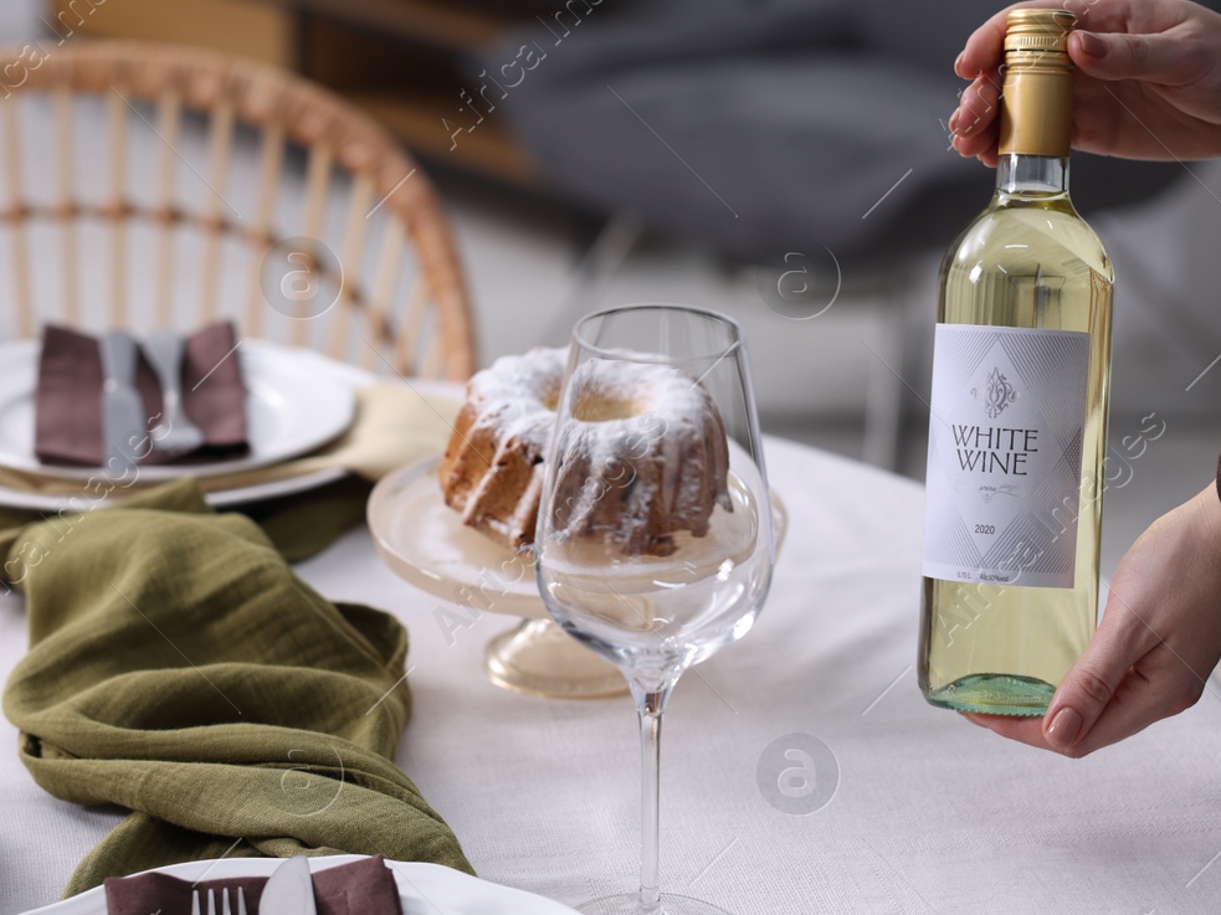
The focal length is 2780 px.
distance camera to the spot at (x=46, y=779) (feet) = 4
deeper of the wine bottle at pixel (x=1017, y=414) and the white dinner plate at pixel (x=78, y=499) = white dinner plate
depth of the empty wine glass at pixel (x=656, y=539) (feet) = 3
camera proximity the olive green linen napkin at pixel (x=188, y=678) vs the spot at (x=338, y=472) = olive green linen napkin at pixel (x=188, y=678)
the spot at (x=969, y=713) camera distance (feet) = 4
depth to the spot at (x=199, y=401) (feet) = 5
d(the olive green linen napkin at pixel (x=188, y=678), the empty wine glass at pixel (x=656, y=539)) (feet) = 1
